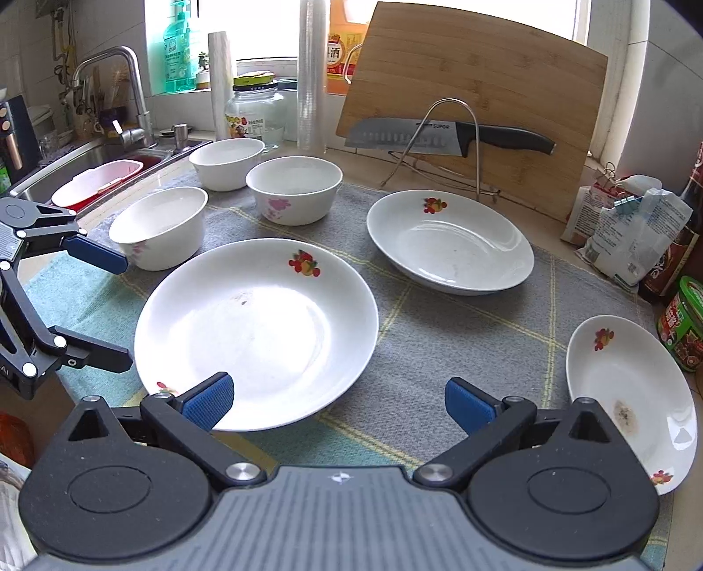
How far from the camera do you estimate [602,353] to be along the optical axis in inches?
9.26

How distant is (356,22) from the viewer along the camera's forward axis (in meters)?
0.395

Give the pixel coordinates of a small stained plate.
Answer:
(628, 409)

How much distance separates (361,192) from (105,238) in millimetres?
352

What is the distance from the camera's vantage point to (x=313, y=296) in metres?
0.274

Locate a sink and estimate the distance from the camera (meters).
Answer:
[96,156], 0.748 meters

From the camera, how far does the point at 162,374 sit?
7.82 inches

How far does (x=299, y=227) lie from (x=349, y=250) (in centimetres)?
6.9

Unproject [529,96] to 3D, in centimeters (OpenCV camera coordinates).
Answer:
(23.8, -25.8, 30.0)

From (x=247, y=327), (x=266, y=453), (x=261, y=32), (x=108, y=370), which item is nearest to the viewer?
(x=108, y=370)

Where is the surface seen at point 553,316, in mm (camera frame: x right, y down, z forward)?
(214, 15, 277)

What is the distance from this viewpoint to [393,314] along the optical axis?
27.4cm

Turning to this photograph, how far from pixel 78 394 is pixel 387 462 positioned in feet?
0.804

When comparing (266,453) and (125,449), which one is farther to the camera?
(266,453)

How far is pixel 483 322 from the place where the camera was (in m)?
0.270

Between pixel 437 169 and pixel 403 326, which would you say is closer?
pixel 403 326

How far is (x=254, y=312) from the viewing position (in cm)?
26.3

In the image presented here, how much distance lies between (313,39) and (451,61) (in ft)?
0.667

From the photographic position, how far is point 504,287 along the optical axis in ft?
0.835

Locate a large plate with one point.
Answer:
(259,330)
